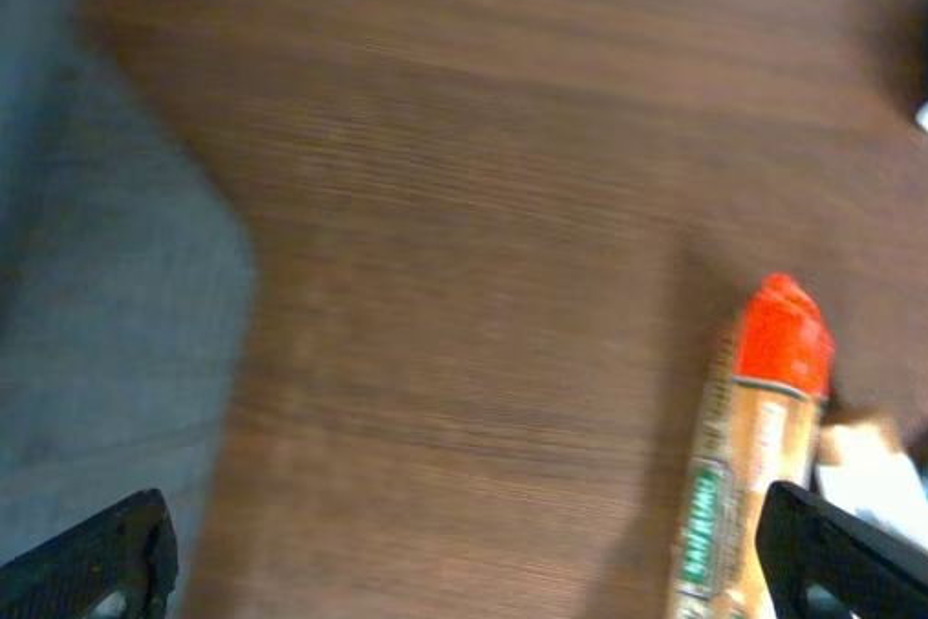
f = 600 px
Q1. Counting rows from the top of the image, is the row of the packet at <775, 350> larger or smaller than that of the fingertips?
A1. smaller

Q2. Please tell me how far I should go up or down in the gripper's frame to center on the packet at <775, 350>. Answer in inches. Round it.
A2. 4 in down

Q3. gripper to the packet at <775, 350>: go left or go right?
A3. right

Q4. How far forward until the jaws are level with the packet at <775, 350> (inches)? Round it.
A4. 9 in

